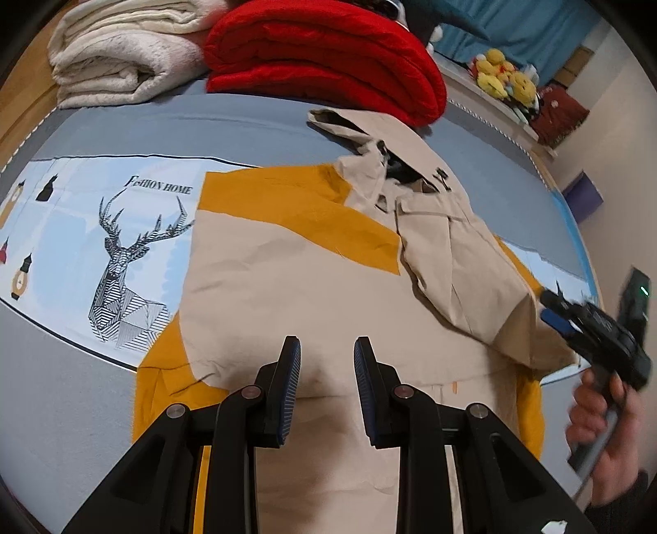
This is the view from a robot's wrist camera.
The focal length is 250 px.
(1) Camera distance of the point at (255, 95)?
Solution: approx. 44.5 centimetres
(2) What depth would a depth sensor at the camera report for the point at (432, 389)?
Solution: approx. 26.9 centimetres
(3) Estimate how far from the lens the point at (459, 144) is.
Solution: approx. 60.0 centimetres
